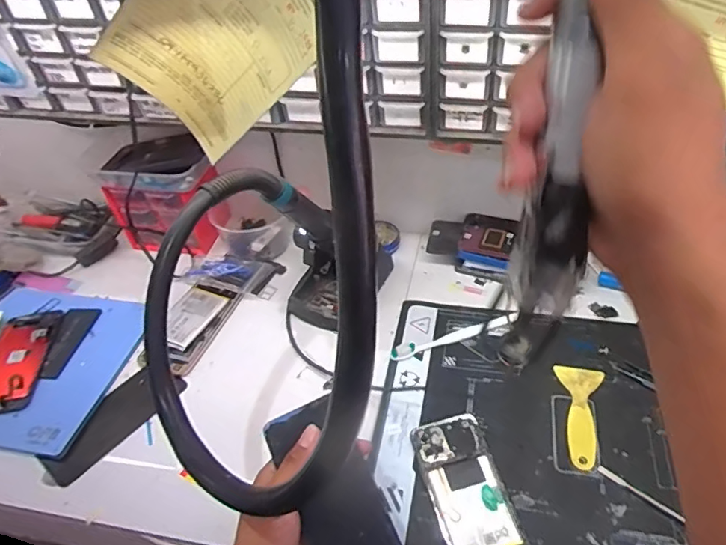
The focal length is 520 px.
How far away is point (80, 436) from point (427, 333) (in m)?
0.420

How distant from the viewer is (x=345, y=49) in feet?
0.550

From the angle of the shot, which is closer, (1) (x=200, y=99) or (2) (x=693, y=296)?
(2) (x=693, y=296)

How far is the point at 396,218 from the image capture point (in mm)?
796

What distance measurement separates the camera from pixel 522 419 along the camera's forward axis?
0.568 metres

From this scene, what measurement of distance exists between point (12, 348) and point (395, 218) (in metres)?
0.537

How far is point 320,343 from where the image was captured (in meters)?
0.676

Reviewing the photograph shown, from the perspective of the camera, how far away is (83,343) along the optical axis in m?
0.699

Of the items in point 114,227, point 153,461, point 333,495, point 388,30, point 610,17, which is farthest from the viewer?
point 114,227

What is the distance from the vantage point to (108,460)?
23.03 inches

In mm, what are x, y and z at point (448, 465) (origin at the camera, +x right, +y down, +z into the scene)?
(89, 200, 531)

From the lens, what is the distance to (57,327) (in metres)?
0.714

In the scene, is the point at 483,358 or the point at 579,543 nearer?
the point at 579,543

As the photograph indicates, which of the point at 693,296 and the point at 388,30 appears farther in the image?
the point at 388,30

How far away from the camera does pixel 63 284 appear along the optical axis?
79.0 centimetres

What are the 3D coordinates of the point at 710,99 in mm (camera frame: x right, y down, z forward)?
(127, -63, 179)

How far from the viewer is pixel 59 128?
871 millimetres

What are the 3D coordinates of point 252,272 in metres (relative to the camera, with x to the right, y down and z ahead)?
(-0.158, 0.000, 0.761)

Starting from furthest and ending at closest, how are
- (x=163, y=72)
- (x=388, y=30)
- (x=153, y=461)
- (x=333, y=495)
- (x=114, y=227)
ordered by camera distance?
(x=114, y=227) > (x=153, y=461) > (x=388, y=30) > (x=333, y=495) > (x=163, y=72)

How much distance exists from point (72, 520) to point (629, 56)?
618 millimetres

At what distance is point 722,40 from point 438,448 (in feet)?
1.427

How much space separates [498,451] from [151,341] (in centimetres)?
36.3

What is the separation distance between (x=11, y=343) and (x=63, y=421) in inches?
6.32
